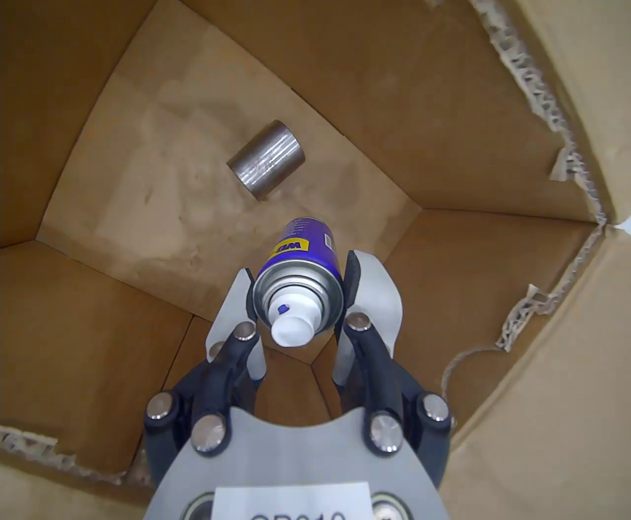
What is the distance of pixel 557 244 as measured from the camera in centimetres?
13.9

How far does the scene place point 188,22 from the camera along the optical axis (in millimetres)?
173

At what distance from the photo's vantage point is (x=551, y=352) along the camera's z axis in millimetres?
125

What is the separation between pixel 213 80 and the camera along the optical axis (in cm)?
18.8

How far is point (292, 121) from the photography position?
8.32 inches

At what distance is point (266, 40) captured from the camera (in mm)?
158

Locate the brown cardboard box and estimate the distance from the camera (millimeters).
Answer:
[493, 147], 125 millimeters

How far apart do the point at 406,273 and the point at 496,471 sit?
157mm

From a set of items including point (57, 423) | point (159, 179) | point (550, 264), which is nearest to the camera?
point (57, 423)

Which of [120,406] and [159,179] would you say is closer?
[120,406]

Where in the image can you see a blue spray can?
(301, 246)

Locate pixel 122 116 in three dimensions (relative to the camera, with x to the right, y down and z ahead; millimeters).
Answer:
(-147, -109, 180)

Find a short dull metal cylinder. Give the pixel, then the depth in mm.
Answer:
(266, 160), 183 mm

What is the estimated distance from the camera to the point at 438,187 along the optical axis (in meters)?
0.202

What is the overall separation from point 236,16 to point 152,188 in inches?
5.64

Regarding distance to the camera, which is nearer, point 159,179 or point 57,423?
point 57,423

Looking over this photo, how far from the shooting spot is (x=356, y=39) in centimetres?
11.5

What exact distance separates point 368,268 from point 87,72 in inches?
8.61

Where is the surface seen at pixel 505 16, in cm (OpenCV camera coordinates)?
(7.0, -8.4, 7.2)

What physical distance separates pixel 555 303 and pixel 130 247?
12.28 inches
